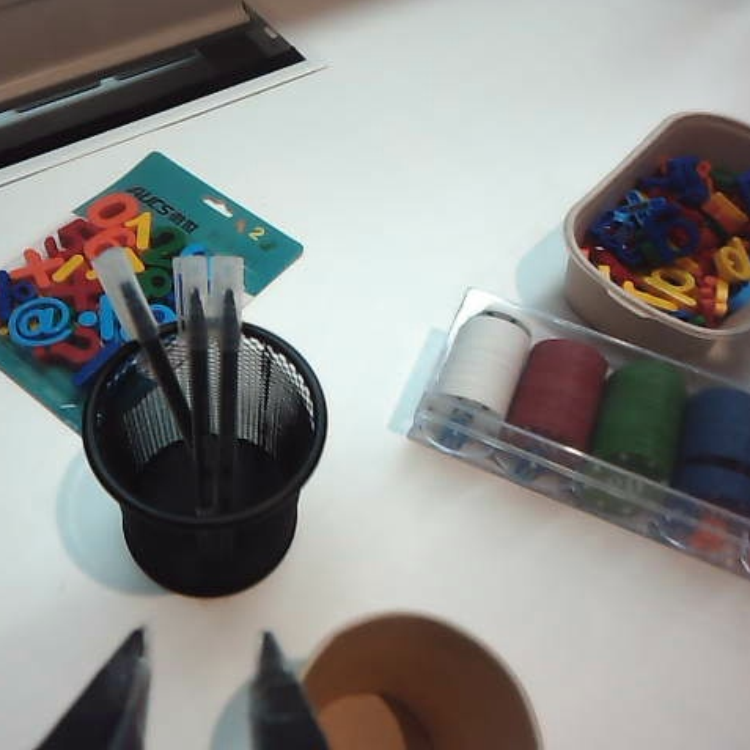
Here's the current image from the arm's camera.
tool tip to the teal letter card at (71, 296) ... 33.2 cm
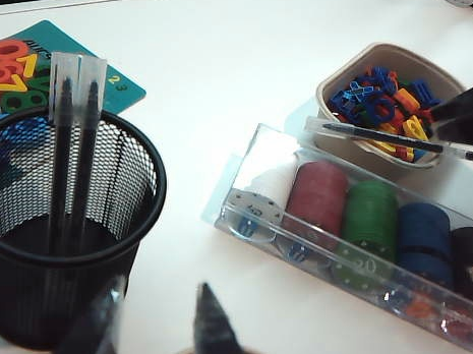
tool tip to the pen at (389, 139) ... 30.6 cm
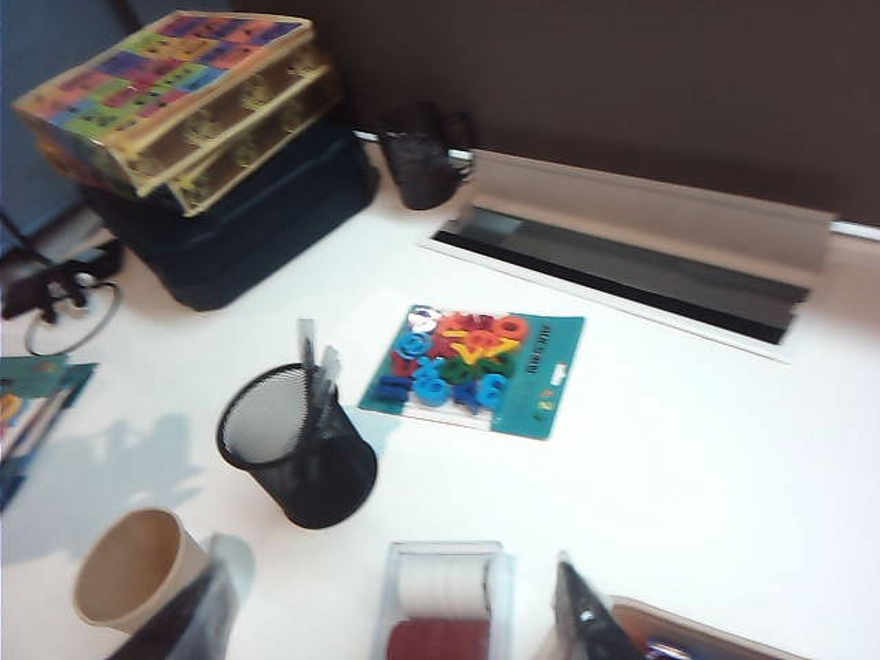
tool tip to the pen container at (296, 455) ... 33.5 cm
